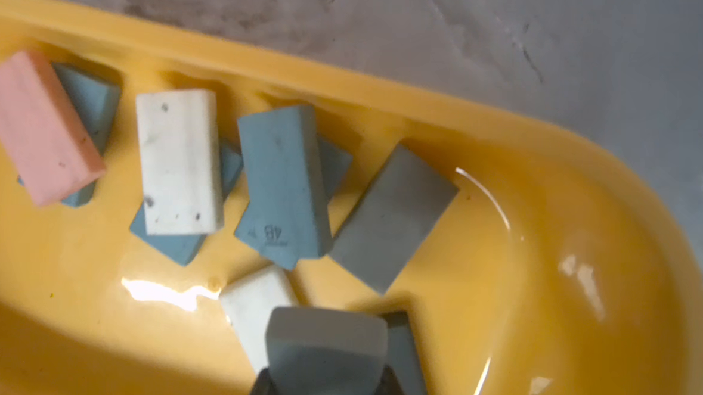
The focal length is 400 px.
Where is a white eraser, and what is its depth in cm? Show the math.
Position in the image: (177, 113)
Endpoints: (141, 165), (218, 160)
Size in the image = √((218 − 141)² + (165 − 160)²) = 77 px
Physical size ≈ 2.5 cm
Distance = focal length × physical size ÷ size in the image = 400 × 2.5 ÷ 77 = 13.0 cm
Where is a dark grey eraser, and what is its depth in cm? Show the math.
Position in the image: (408, 195)
Endpoints: (353, 274), (430, 165)
Size in the image = √((430 − 353)² + (274 − 165)²) = 133 px
Physical size ≈ 4.3 cm
Distance = focal length × physical size ÷ size in the image = 400 × 4.3 ÷ 133 = 12.9 cm
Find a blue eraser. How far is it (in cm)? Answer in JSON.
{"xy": [177, 247], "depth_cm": 14.3}
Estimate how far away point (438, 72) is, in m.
0.141
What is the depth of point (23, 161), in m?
0.135
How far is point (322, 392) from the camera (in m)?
0.082
